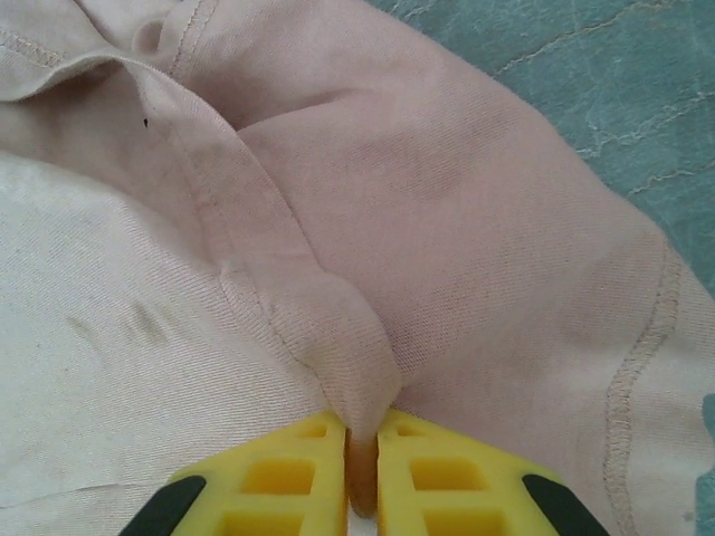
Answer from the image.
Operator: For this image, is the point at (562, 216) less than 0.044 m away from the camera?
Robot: No
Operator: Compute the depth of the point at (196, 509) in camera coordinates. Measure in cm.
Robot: 5.6 cm
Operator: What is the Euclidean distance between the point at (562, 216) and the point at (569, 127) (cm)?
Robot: 3.1 cm
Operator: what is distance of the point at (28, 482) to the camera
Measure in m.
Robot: 0.160 m
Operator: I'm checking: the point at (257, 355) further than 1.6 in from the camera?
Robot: Yes
